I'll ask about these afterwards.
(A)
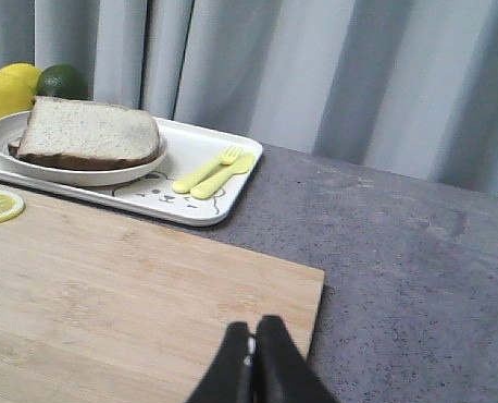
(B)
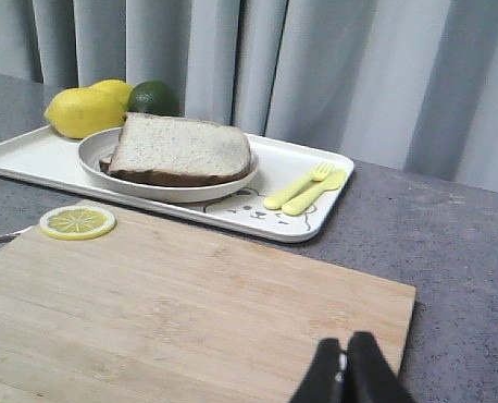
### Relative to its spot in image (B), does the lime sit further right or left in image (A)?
left

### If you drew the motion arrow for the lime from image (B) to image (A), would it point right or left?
left

